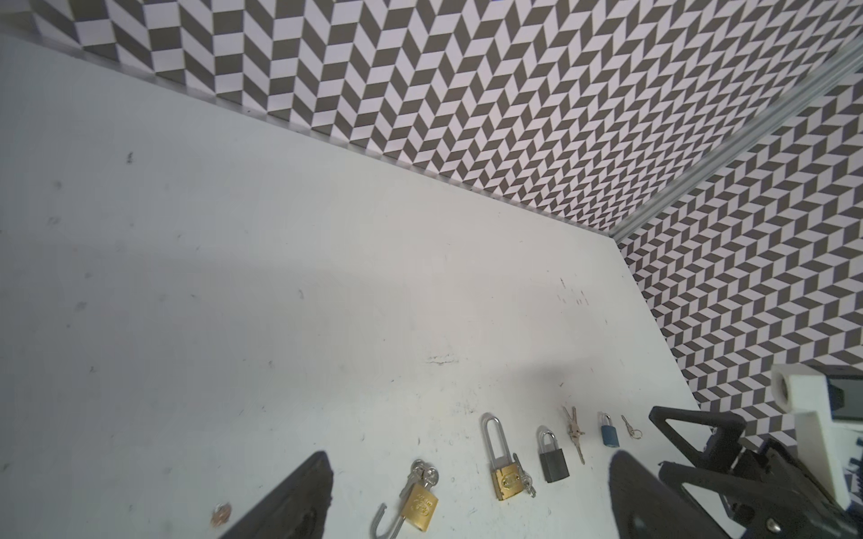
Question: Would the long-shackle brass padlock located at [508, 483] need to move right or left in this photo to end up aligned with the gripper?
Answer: left

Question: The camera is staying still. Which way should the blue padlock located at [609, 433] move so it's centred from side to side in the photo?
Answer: left

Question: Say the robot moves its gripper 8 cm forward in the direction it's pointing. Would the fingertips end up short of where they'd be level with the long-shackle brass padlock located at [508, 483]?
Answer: yes

